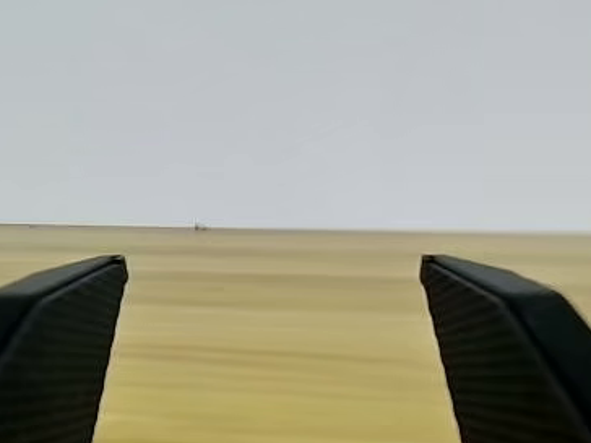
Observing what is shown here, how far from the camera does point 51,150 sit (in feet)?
2.453

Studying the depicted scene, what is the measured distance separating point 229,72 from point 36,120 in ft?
1.019

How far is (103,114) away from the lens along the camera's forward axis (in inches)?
28.57

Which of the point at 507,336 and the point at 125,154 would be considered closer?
the point at 507,336

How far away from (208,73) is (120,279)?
0.642 m

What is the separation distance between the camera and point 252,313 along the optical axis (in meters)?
0.434

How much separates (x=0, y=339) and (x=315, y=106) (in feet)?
2.159

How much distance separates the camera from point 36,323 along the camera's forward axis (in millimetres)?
67

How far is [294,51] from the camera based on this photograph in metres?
0.677

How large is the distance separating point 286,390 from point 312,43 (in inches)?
19.74

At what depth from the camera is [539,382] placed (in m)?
0.063

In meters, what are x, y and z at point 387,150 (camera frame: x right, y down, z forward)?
(0.129, -0.101, 0.699)

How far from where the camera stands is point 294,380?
1.075 ft

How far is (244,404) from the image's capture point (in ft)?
0.982

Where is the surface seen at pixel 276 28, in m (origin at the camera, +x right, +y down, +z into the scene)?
(-0.026, -0.264, 0.672)

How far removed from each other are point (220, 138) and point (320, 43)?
195mm

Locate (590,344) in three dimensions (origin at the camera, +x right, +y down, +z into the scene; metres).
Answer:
(0.038, 0.016, 0.065)

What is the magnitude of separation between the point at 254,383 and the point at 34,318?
272mm

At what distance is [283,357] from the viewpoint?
35.7 cm
